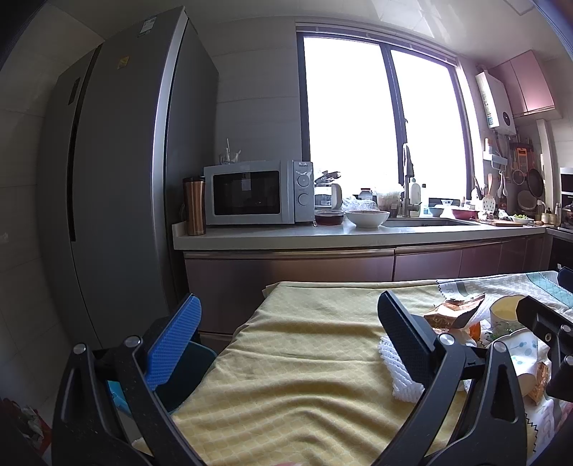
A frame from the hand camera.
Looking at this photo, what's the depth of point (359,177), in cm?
That's 130.7 cm.
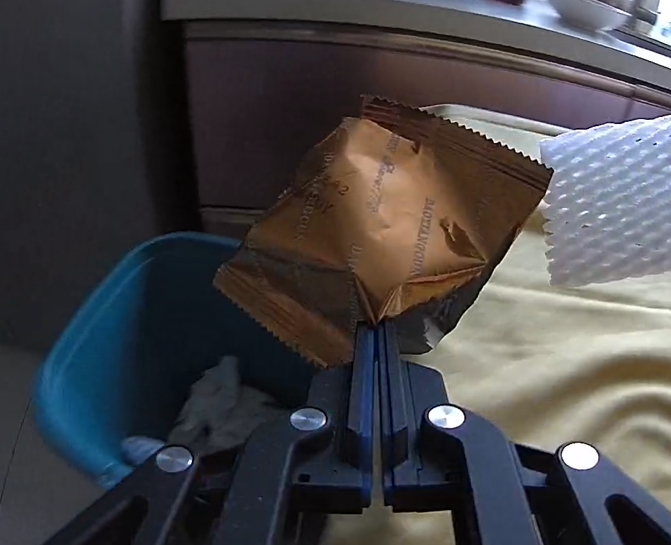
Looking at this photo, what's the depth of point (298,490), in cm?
That's 7.1 cm.
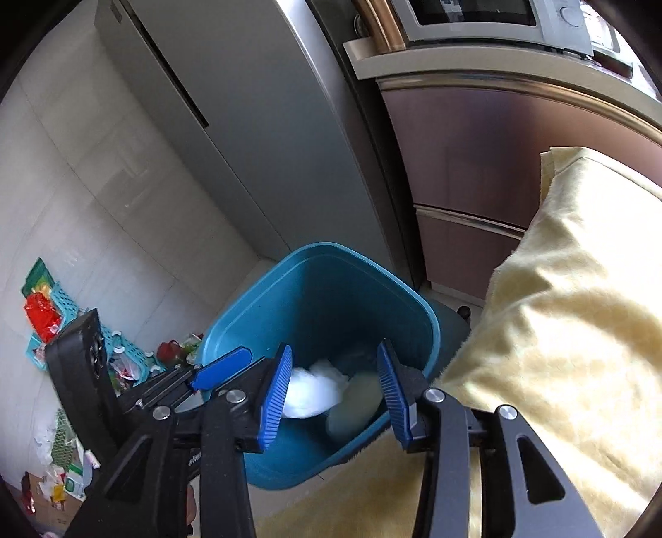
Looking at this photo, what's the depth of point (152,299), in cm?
That's 105.3 cm.
